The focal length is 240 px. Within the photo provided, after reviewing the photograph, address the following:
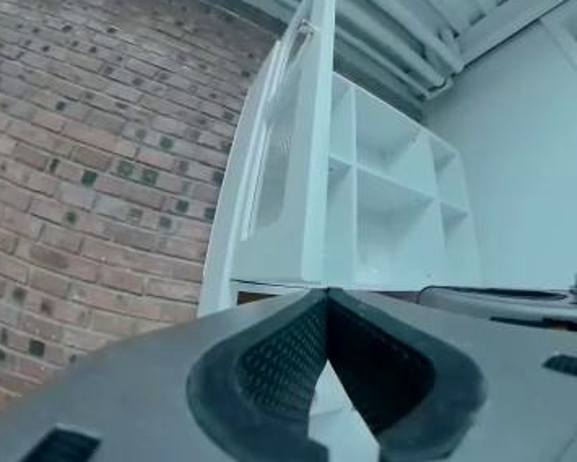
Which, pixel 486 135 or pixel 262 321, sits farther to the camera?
pixel 486 135

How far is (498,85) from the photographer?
955mm

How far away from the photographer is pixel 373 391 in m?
0.09

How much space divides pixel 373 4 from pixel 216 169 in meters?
1.37

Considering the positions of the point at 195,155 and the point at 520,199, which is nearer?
the point at 195,155

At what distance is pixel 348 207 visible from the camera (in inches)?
23.30

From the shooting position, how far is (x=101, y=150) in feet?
1.92

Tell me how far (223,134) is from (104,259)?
0.51m

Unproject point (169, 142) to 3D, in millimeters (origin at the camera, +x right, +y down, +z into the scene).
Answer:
(-365, -252, 680)

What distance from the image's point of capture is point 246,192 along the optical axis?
1.462ft

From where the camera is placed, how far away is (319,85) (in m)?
0.22

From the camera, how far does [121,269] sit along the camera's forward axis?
59.0 cm

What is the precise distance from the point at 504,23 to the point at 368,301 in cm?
185.8

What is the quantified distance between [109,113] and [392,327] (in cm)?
84.9

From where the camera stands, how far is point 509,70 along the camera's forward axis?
0.88m

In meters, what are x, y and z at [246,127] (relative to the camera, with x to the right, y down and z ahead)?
(-0.110, -0.251, 0.570)

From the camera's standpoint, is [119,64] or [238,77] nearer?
[119,64]

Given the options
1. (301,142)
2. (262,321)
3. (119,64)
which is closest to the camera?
(262,321)

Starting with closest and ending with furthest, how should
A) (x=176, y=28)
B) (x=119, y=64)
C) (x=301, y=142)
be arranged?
(x=301, y=142) < (x=119, y=64) < (x=176, y=28)

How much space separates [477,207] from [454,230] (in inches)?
14.20

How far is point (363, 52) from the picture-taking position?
3.639 feet

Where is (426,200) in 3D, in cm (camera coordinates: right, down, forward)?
(48.6, -9.1, 78.2)

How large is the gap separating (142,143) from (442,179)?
119.4 cm
